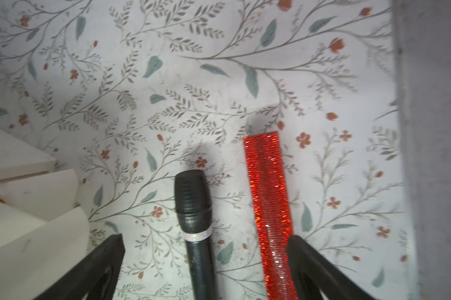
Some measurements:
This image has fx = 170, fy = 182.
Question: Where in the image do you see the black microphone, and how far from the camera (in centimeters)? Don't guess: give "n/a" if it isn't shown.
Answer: [192, 200], 18.8 cm

